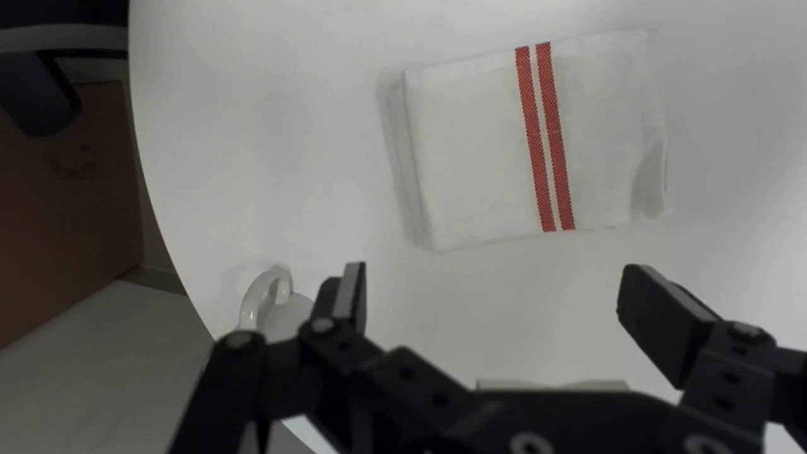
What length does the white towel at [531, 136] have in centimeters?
Approx. 20.4 cm.
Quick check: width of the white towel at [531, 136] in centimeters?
Approx. 14.4 cm.
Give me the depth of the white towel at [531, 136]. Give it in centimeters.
Approx. 35.8 cm.
